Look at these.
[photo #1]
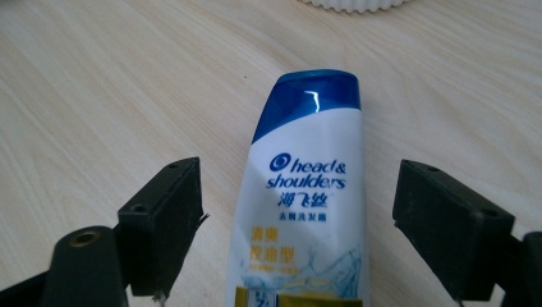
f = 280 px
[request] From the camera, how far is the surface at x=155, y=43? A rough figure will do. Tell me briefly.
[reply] The camera depth at the surface at x=155, y=43 is 194 millimetres.
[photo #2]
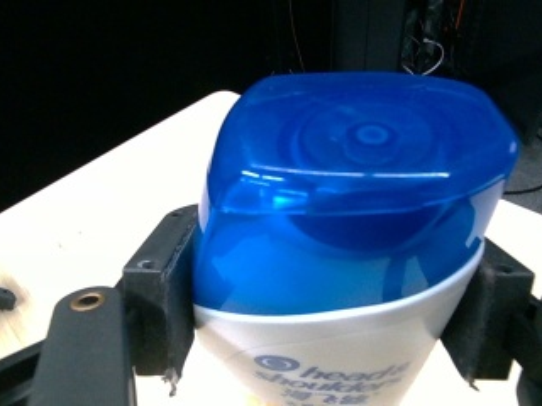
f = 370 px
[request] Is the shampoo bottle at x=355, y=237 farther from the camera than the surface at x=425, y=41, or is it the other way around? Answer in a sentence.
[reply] Given the shampoo bottle at x=355, y=237 and the surface at x=425, y=41, the farther one from the lens is the surface at x=425, y=41.
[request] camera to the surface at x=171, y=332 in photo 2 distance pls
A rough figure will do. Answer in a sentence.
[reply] In camera coordinates, the surface at x=171, y=332 in photo 2 has a depth of 73 millimetres.
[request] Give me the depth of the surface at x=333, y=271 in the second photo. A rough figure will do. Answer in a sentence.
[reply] The estimated depth of the surface at x=333, y=271 in the second photo from the camera is 61 millimetres.
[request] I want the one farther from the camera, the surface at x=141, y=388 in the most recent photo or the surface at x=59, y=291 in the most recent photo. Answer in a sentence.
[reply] Comparing the surface at x=141, y=388 in the most recent photo with the surface at x=59, y=291 in the most recent photo, the object at greater depth is the surface at x=59, y=291 in the most recent photo.
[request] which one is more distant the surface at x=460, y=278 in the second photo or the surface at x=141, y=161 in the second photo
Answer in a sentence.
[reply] Of the surface at x=460, y=278 in the second photo and the surface at x=141, y=161 in the second photo, the more distant from the viewpoint is the surface at x=141, y=161 in the second photo.
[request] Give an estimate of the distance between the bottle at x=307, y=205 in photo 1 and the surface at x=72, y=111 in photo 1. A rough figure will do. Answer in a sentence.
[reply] The 3D distance between the bottle at x=307, y=205 in photo 1 and the surface at x=72, y=111 in photo 1 comes to 177 millimetres.
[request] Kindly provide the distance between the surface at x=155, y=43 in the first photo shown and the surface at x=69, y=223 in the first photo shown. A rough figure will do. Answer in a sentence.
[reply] The distance from the surface at x=155, y=43 in the first photo shown to the surface at x=69, y=223 in the first photo shown is 128 millimetres.
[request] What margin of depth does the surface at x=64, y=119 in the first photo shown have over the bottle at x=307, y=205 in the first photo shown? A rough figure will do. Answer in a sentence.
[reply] The depth gap between the bottle at x=307, y=205 in the first photo shown and the farther surface at x=64, y=119 in the first photo shown is 76 millimetres.
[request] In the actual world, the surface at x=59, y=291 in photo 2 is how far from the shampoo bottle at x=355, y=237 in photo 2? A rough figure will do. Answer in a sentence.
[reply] The 3D distance between the surface at x=59, y=291 in photo 2 and the shampoo bottle at x=355, y=237 in photo 2 comes to 375 millimetres.
